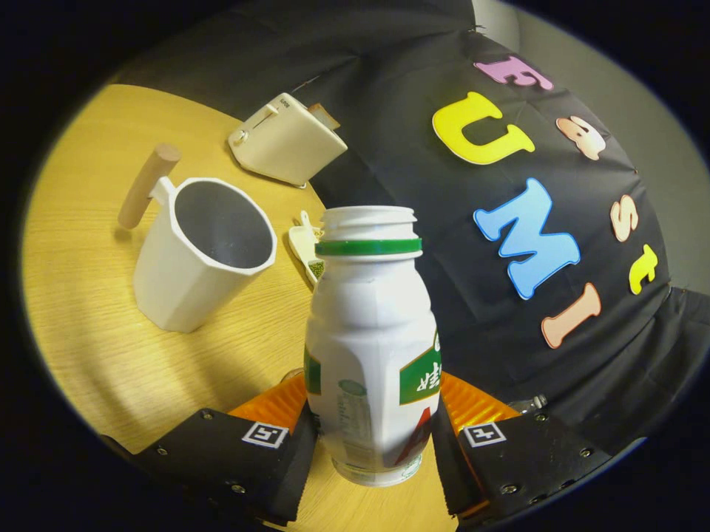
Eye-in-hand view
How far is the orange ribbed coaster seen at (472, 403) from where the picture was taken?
0.085 meters
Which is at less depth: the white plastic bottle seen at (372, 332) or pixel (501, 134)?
the white plastic bottle seen at (372, 332)
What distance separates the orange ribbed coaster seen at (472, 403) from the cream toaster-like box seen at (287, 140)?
0.473 meters
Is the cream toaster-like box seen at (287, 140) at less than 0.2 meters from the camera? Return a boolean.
false
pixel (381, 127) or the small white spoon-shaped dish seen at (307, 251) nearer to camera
the small white spoon-shaped dish seen at (307, 251)
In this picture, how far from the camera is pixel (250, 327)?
0.214 meters
